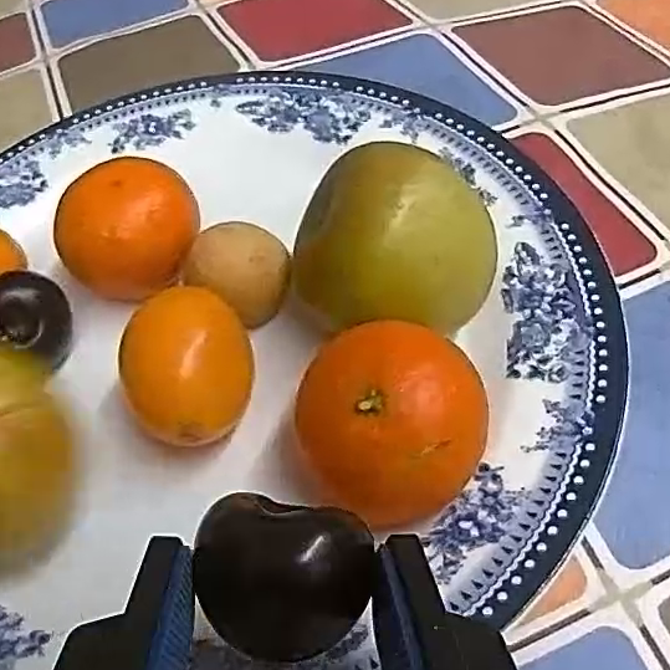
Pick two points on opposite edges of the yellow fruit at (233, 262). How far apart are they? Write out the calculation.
True size ~ 2.6 cm
Endpoints: (198, 237), (283, 297)
Size in pixels = sqrt((283 - 198)**2 + (297 - 237)**2) = 104 px
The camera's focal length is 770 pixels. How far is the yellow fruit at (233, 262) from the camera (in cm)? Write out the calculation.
Distance = focal length * true size / size in pixels = 770 * 2.6 / 104 = 19.2 cm
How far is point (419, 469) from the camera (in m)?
0.141
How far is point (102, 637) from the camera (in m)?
0.093
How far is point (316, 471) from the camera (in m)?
0.152
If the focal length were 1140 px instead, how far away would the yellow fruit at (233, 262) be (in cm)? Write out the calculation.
Distance = focal length * true size / size in pixels = 1140 * 2.6 / 104 = 28.5 cm
